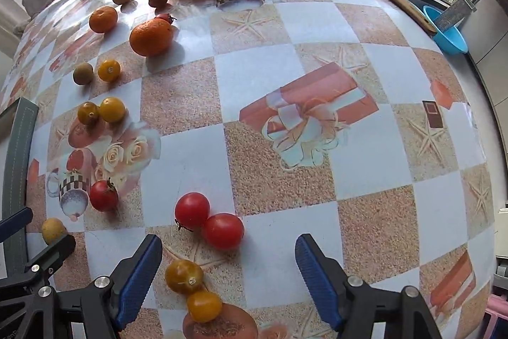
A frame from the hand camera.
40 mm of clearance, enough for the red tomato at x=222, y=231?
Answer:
Yes.
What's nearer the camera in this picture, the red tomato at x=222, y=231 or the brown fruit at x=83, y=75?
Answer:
red tomato
